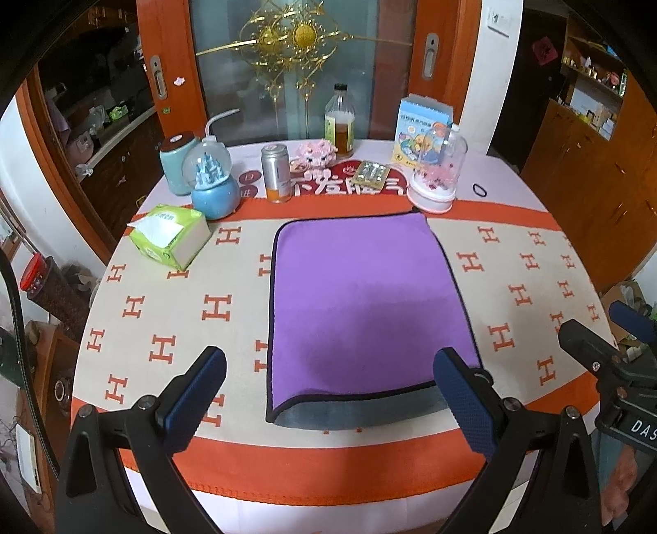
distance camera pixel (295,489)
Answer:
21.4 cm
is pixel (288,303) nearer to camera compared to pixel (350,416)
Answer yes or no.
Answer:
No
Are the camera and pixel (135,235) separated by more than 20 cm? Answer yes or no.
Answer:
Yes
